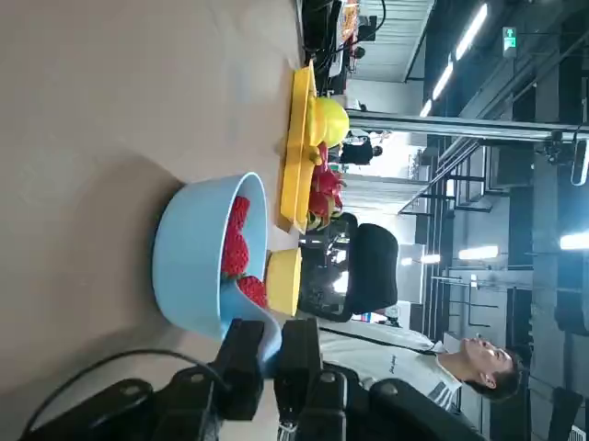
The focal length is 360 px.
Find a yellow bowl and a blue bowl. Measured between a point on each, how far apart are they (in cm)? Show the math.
Yellow bowl: pixel (282, 273), depth ≈ 56.8 cm
Blue bowl: pixel (193, 224), depth ≈ 19.7 cm
Difference in the image plane ≈ 8.5 cm
Depth difference = 56.8 − 19.7 = 37.1 cm
Total distance = √(difference in the image plane² + depth difference²) = √(8.5² + 37.1²) = 38.1 cm
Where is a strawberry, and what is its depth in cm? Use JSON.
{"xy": [236, 254], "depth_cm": 24.7}
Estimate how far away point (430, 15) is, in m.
5.671
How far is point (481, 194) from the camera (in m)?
5.929
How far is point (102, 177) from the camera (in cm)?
16.1
